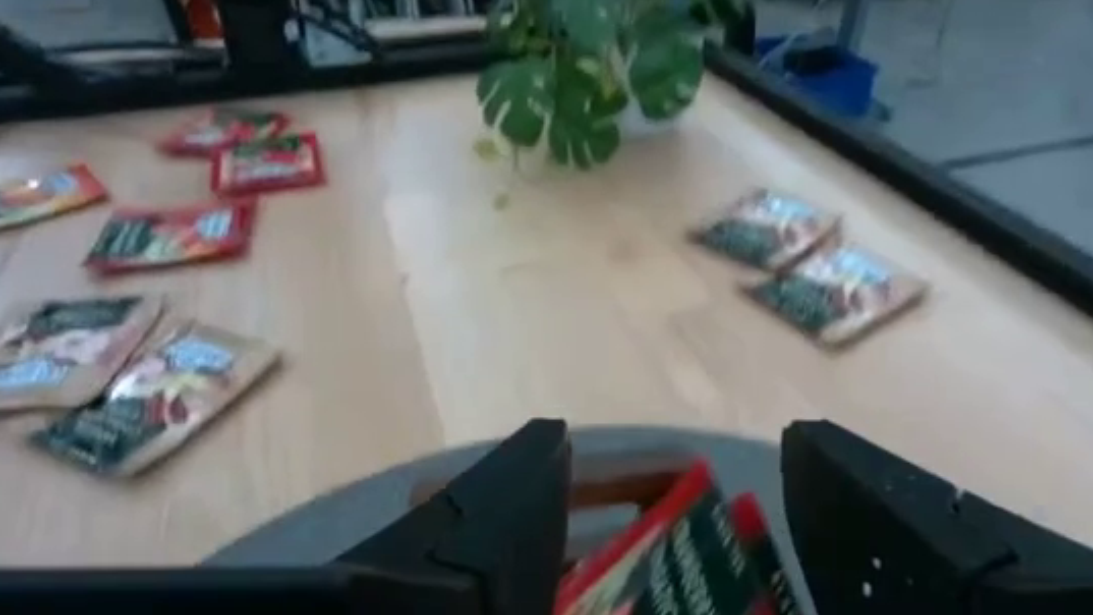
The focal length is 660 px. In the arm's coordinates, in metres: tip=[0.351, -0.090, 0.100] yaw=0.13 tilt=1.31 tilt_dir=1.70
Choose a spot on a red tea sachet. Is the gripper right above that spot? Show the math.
Red tea sachet: pixel (153, 237)
Spot straight below the gripper: (663, 574)
Gap right in the picture ≈ -0.257 m
Gap up in the picture ≈ 0.234 m
Picture right, in the arm's axes = (cos(yaw), sin(yaw)) = (cos(0.13), sin(0.13)) = (0.992, 0.130)
Picture up, in the arm's axes = (-sin(yaw), cos(yaw)) = (-0.130, 0.992)
Move = gap right × picture right + gap up × picture up = -0.257 × (0.992, 0.130) + 0.234 × (-0.130, 0.992) = (-0.285, 0.199) m
Goal = tip + move = (0.351, -0.090) + (-0.285, 0.199) = (0.066, 0.109) m
Distance to move = √((-0.285)² + 0.199²) = 0.348 m
Lined up (within 0.02 m)? 0.348 ≥ 0.02, so no
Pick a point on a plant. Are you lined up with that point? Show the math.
Plant: pixel (597, 31)
Spot straight below the gripper: (663, 574)
Gap right in the picture ≈ -0.019 m
Gap up in the picture ≈ 0.337 m
Picture right, in the arm's axes = (cos(yaw), sin(yaw)) = (cos(0.13), sin(0.13)) = (0.992, 0.130)
Picture up, in the arm's axes = (-sin(yaw), cos(yaw)) = (-0.130, 0.992)
Move = gap right × picture right + gap up × picture up = -0.019 × (0.992, 0.130) + 0.337 × (-0.130, 0.992) = (-0.063, 0.332) m
Goal = tip + move = (0.351, -0.090) + (-0.063, 0.332) = (0.288, 0.242) m
Distance to move = √((-0.063)² + 0.332²) = 0.338 m
Lined up (within 0.02 m)? 0.338 ≥ 0.02, so no
